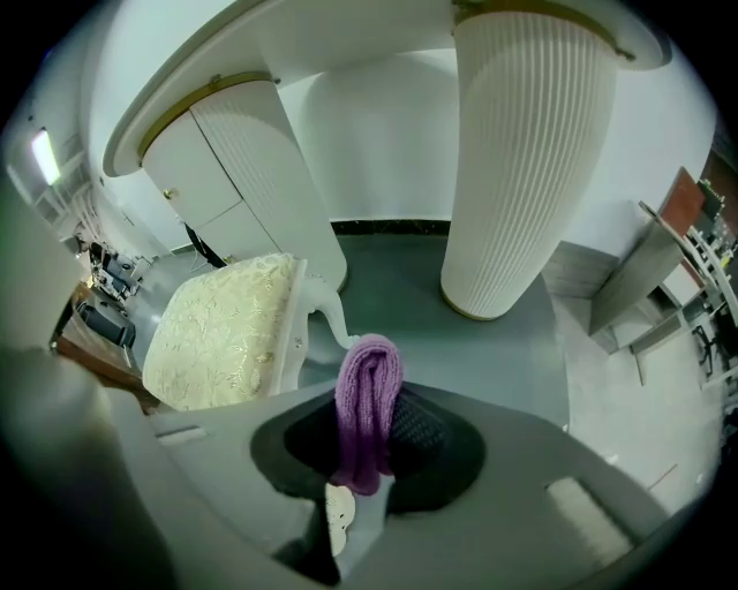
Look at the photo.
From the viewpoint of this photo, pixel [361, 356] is 0.087 metres away.
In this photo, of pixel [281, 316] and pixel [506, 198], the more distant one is pixel [506, 198].
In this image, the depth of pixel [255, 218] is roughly 0.346 metres.
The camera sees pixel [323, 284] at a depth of 0.319 metres.
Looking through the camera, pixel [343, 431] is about 0.080 metres away.
